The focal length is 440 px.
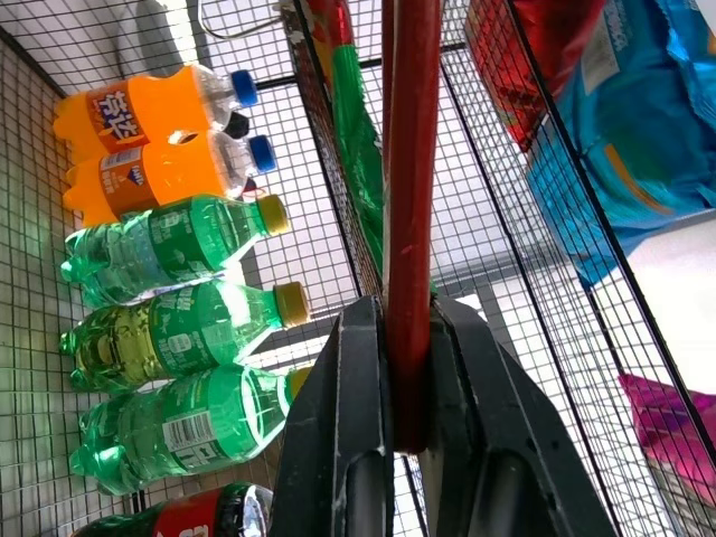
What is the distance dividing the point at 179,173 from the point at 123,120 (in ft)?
0.197

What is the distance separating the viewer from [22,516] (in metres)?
0.221

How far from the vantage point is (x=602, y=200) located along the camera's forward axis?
249 mm

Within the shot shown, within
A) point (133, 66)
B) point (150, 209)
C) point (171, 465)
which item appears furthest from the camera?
point (133, 66)

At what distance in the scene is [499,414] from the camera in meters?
0.062

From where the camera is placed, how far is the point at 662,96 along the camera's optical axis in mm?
204

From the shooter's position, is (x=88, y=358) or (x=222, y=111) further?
(x=222, y=111)

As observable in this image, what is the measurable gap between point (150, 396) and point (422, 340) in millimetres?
260

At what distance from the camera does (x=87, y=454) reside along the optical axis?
0.270 metres

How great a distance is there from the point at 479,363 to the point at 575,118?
238mm

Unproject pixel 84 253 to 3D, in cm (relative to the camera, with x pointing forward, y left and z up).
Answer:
(30.8, 18.7, 1.0)

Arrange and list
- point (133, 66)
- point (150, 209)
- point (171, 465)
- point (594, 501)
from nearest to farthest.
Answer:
point (594, 501) → point (171, 465) → point (150, 209) → point (133, 66)

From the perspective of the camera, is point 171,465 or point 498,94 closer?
point 171,465

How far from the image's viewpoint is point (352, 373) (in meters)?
0.068

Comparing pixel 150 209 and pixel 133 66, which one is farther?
pixel 133 66

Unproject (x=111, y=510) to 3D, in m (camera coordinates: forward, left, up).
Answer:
(0.292, 0.159, -0.162)

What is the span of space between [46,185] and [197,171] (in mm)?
104

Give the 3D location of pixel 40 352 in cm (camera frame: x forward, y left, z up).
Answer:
(26.6, 18.8, -5.2)

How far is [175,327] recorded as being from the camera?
11.07 inches

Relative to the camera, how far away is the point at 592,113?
0.783 ft

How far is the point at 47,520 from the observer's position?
23.6 cm

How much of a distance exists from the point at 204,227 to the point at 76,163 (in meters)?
0.126
